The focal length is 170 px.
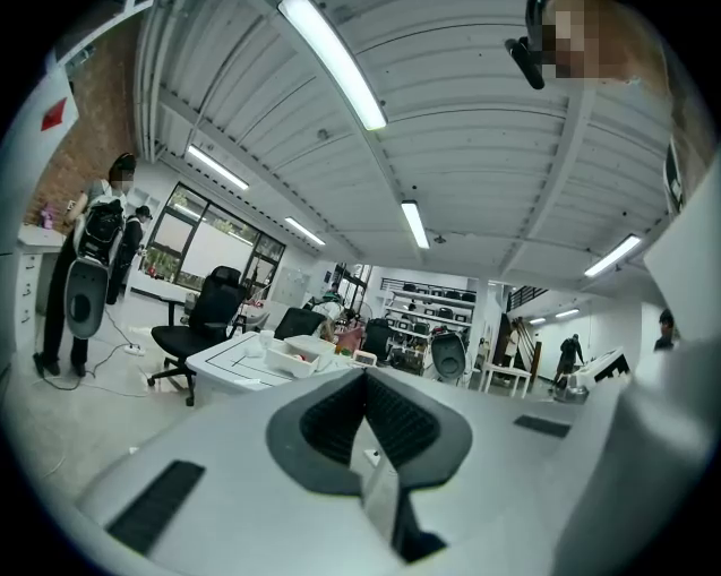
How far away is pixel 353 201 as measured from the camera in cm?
280.4

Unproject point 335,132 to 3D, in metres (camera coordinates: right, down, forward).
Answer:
(-0.287, -1.764, 1.530)

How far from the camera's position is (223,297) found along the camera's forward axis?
1355 mm

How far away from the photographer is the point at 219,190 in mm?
2929

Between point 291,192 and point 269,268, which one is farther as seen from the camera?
point 269,268

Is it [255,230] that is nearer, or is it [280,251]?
[255,230]

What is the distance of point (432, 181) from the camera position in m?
1.857

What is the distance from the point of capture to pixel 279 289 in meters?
4.375

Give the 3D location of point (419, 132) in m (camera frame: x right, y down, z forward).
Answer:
(0.581, -1.540, 1.290)

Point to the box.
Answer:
(297, 353)

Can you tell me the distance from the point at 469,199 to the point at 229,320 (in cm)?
307.9

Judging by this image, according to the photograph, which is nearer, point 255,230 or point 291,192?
point 291,192

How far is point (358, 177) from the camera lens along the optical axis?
2.188 m

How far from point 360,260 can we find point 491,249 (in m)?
3.186

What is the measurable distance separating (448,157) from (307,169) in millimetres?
1962

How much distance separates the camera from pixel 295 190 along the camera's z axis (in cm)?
282.1

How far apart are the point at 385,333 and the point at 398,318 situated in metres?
0.589

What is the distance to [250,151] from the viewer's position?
193.4 centimetres
